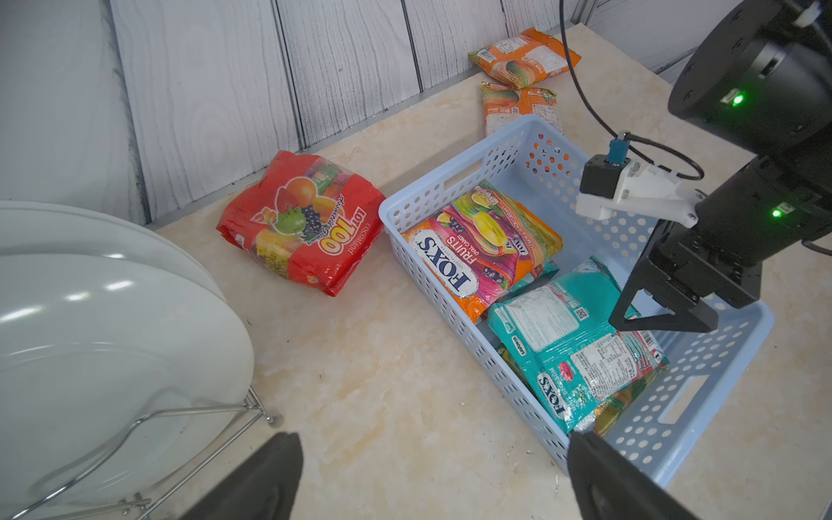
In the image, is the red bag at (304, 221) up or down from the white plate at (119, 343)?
up
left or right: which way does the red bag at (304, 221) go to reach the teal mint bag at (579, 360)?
right
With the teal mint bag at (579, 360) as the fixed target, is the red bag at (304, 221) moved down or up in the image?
down
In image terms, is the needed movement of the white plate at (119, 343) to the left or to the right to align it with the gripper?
right
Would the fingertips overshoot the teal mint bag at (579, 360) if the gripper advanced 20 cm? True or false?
true
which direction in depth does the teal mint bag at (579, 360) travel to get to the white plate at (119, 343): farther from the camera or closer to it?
closer
